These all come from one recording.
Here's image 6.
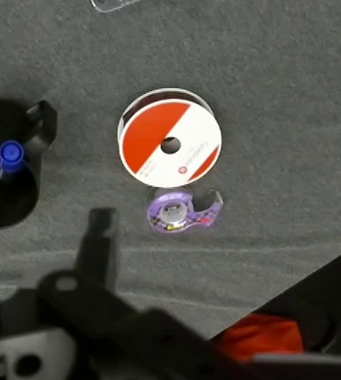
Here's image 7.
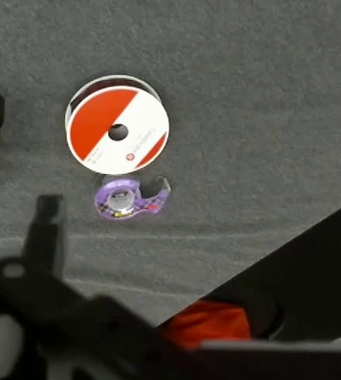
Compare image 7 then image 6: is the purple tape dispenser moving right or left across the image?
right
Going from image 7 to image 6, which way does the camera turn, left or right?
left
